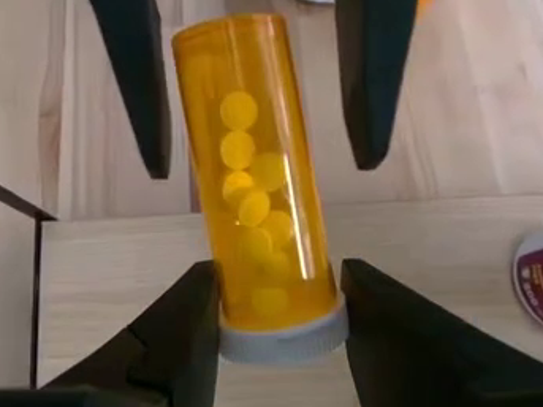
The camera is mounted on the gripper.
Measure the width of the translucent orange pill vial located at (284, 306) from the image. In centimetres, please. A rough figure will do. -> About 2 centimetres.
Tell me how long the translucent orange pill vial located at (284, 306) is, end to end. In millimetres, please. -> It comes to about 65 millimetres.
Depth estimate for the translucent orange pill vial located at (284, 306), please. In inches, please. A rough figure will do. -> It's roughly 4 inches from the lens.
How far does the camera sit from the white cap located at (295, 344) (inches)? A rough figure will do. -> I'd estimate 4 inches.
